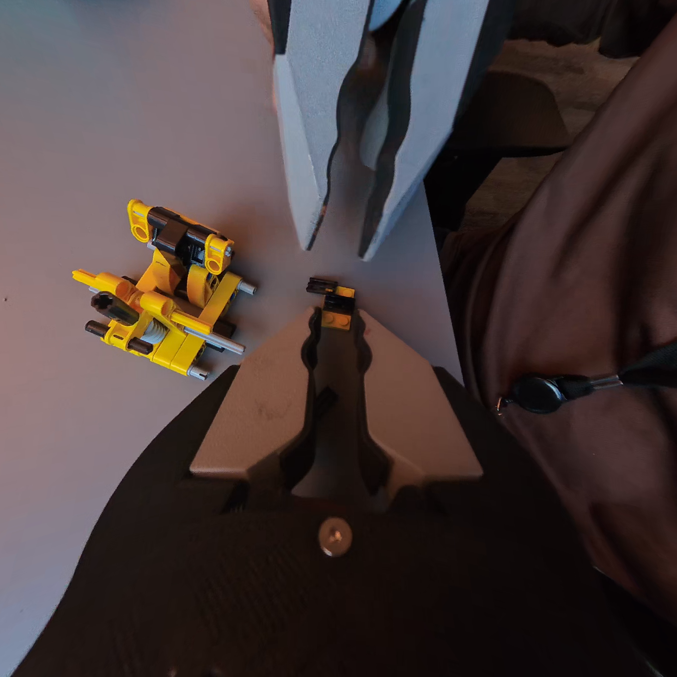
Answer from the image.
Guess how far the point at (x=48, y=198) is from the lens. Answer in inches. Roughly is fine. about 6 in
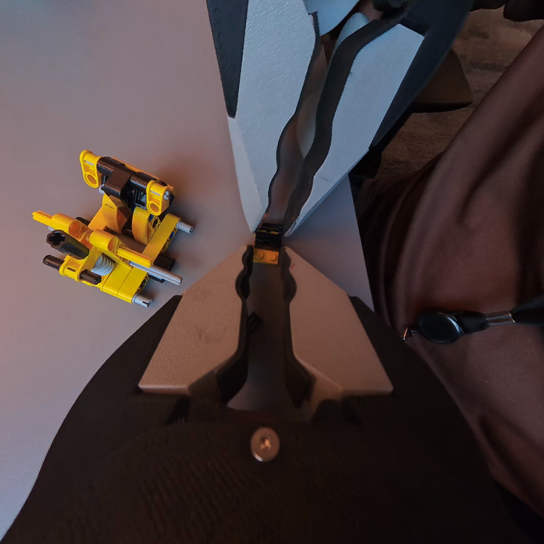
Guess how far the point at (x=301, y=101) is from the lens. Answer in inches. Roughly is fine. about 4 in
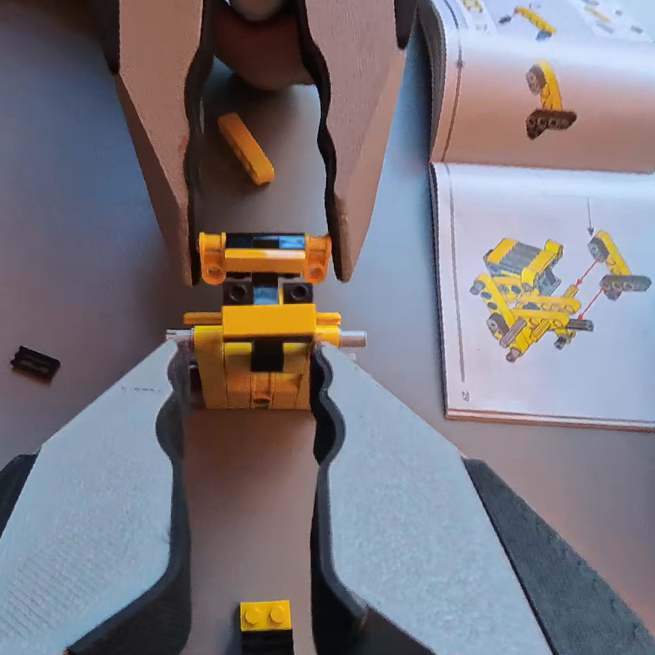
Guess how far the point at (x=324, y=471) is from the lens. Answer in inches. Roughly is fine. about 4 in
